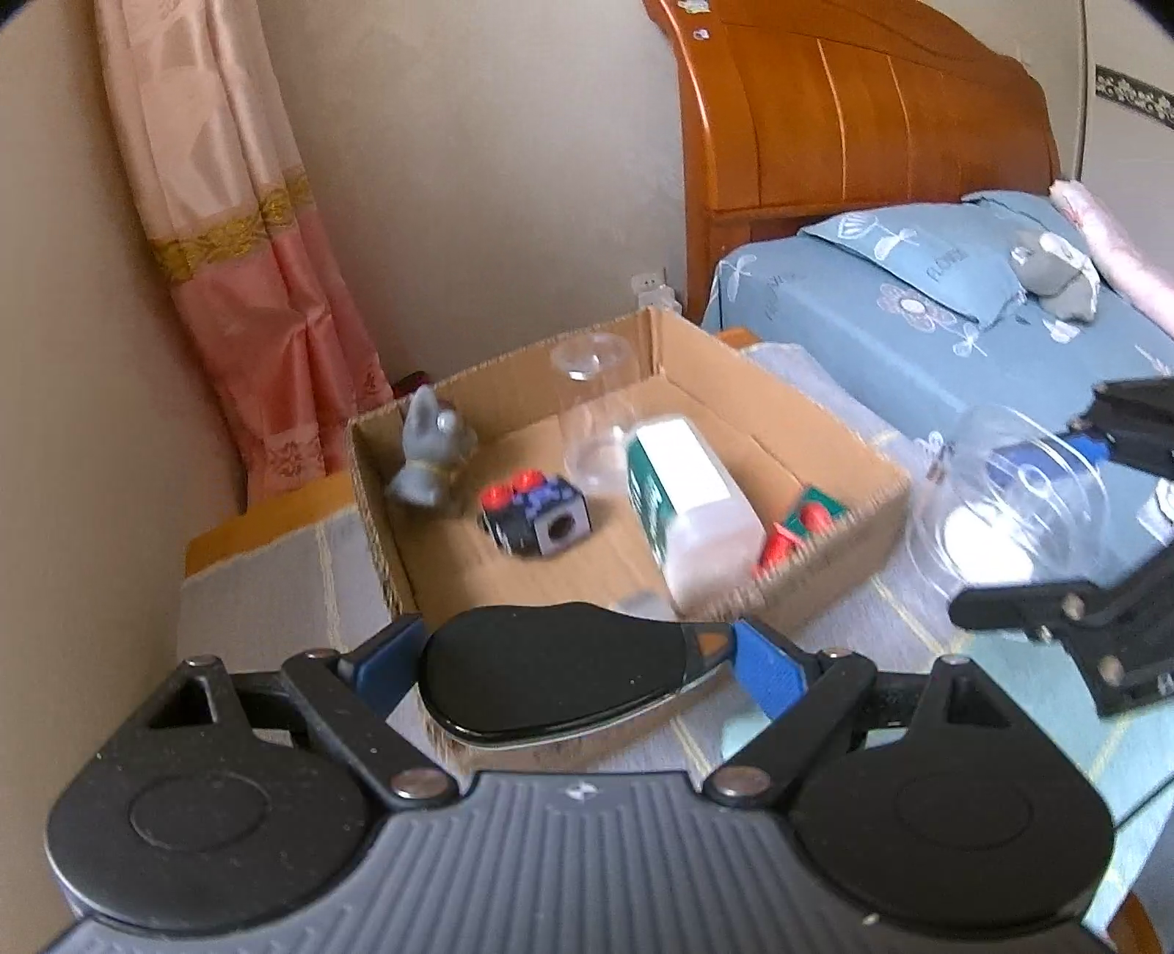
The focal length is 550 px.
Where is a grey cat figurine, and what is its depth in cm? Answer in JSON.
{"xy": [434, 456], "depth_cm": 32.1}
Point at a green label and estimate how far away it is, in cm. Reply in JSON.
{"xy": [651, 494], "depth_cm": 26.4}
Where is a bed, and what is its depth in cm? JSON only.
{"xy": [918, 323], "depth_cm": 71.5}
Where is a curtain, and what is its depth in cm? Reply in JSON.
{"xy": [243, 279], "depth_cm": 53.1}
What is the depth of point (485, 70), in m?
0.75
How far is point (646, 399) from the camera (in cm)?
42.0
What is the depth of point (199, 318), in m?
0.54
